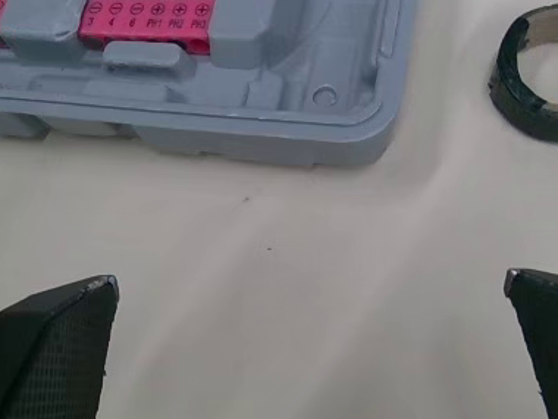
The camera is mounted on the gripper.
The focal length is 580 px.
[request] From this vantage point, how far off is the surface at column 425, row 86?
[reply] 7.6 in
[request] Which is nearer to the camera, would you say: the surface at column 510, row 156 or the surface at column 8, row 340?
[reply] The surface at column 8, row 340
[request] In the actual world, the surface at column 222, row 415 is how far from the surface at column 163, row 108?
[reply] 3.6 in
[request] How much distance separates the camera from the surface at column 106, row 71?
[reply] 8.1 in
[request] Give the depth of the surface at column 222, row 415 relative to the camera.
[reply] 6.1 in
[request] Between the surface at column 510, row 156 and the surface at column 106, row 71, what's the distance?
[reply] 5.4 in
